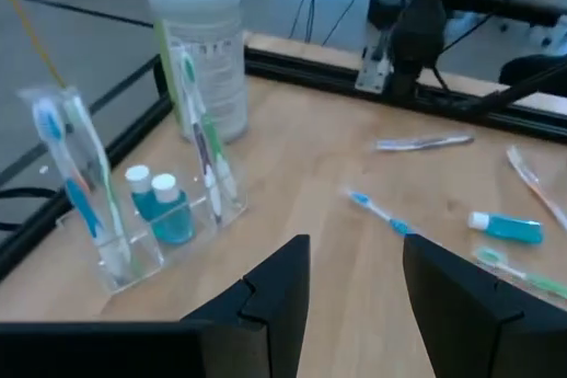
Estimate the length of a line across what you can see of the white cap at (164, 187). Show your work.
Actual span ≈ 2.8 cm
Edges: (161, 175), (169, 202)
Span in pixels = √((169 − 161)² + (202 − 175)²) = 28 px
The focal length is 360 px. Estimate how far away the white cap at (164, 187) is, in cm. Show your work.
Depth = focal length × actual span / span in pixels = 360 × 2.8 / 28 = 36.0 cm
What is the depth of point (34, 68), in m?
2.102
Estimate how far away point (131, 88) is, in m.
2.053
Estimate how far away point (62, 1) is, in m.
2.803
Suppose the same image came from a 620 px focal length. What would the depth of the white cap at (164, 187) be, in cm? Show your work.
Depth = focal length × actual span / span in pixels = 620 × 2.8 / 28 = 62.0 cm
